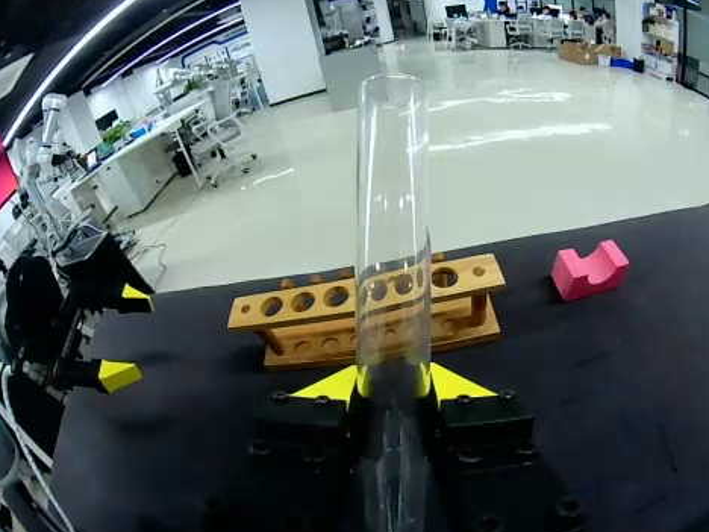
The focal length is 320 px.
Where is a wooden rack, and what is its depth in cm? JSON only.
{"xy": [293, 311], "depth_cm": 24.9}
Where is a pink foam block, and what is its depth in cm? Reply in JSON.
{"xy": [596, 273], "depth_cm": 30.6}
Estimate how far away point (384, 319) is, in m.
0.101
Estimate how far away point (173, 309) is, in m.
0.382
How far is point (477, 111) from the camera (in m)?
2.915
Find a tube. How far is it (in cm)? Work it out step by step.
Pixel: (394, 322)
Opposite edges: (356, 338), (431, 338)
Apparent size = 431 - 356 = 75 px
Real size ≈ 2.5 cm
Depth = focal length * real size / apparent size = 320 * 2.5 / 75 = 10.7 cm
